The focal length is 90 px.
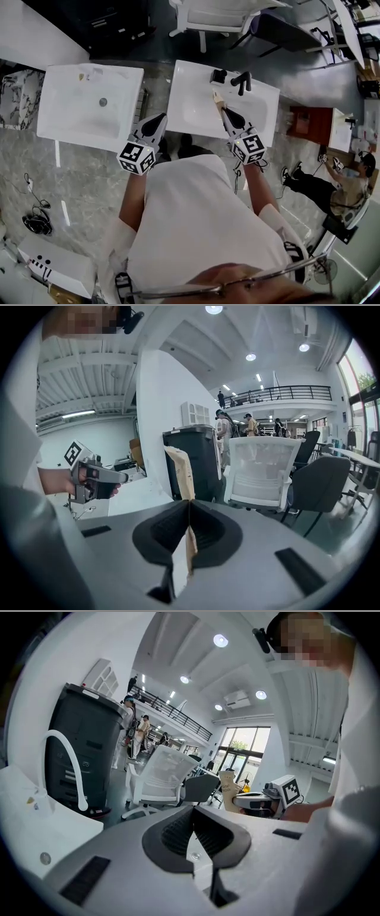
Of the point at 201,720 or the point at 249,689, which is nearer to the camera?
the point at 249,689

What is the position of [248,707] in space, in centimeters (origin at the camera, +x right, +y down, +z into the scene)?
(350.9, -331.1, 435.8)

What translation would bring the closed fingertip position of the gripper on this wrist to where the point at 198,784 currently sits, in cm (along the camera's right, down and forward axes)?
(7.5, 19.0, 83.8)

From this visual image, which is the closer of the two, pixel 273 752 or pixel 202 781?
pixel 202 781

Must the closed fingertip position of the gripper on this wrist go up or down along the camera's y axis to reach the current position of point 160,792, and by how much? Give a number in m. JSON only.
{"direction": "down", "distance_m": 0.223}

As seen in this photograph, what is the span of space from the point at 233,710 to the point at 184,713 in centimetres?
338.1

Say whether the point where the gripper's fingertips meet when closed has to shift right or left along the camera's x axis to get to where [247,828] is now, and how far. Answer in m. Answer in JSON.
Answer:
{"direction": "right", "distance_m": 0.033}

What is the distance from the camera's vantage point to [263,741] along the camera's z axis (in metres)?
3.971

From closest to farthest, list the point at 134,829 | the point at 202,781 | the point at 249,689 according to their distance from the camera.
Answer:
the point at 134,829 < the point at 202,781 < the point at 249,689

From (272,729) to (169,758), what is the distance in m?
5.297

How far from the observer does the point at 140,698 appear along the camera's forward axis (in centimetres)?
425.1

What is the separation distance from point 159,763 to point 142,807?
2.124 ft

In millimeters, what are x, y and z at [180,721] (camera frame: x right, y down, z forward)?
(-679, -2726, 5705)

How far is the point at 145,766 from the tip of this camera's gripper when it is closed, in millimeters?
637

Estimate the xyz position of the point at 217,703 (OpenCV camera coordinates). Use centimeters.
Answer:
(177.4, -397.4, 535.1)

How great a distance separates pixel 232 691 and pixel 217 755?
414.5 cm

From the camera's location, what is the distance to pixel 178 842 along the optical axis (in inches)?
2.79

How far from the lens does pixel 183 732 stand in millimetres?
5849

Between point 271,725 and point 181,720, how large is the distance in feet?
17.832

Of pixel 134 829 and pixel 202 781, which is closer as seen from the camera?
pixel 134 829

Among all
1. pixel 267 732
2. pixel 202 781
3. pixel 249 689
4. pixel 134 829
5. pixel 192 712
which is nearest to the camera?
pixel 134 829

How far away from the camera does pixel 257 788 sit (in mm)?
3355

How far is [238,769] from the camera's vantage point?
4770 millimetres

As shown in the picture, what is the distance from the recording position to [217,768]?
587.4 centimetres

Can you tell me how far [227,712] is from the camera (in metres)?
5.468

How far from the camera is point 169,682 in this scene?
4.249 metres

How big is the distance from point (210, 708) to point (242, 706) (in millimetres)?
2423
